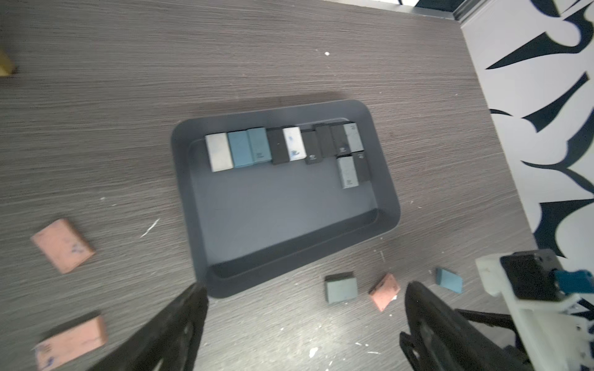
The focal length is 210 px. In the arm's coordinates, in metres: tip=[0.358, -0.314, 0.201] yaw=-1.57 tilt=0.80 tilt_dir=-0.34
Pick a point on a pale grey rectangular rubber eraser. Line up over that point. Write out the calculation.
Pale grey rectangular rubber eraser: at (217, 142)
Going straight down, the gripper lands at: (255, 261)
Offset right in the picture ≈ -0.057 m
Offset up in the picture ≈ 0.137 m
Picture right, in the arm's axes = (cos(yaw), sin(yaw)) = (cos(-1.57), sin(-1.57)) = (0.001, -1.000)
Picture up, in the arm's axes = (-sin(yaw), cos(yaw)) = (1.000, 0.001)
Move = offset right * picture right + offset up * picture up = -0.057 * (0.001, -1.000) + 0.137 * (1.000, 0.001) = (0.137, 0.057) m
Target = tip + move = (0.358, -0.314) + (0.137, 0.057) = (0.495, -0.257) m
Distance to move = sqrt(0.137^2 + 0.057^2) = 0.148 m
Lined up to begin with (within 0.02 m)? 0.148 >= 0.02, so no
